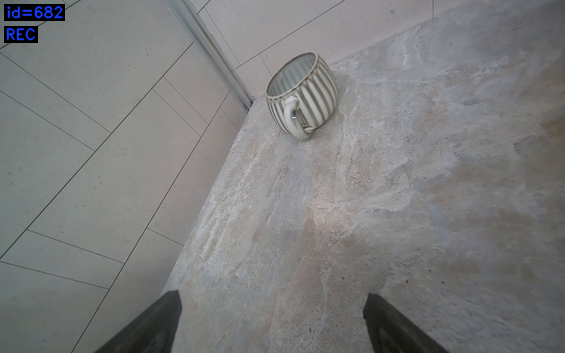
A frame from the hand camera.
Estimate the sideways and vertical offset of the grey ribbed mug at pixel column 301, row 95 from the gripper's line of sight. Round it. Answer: Adjust 1 inch right and 3 inches up.
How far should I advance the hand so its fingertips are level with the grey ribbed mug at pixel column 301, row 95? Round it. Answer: About 8 inches, forward only.
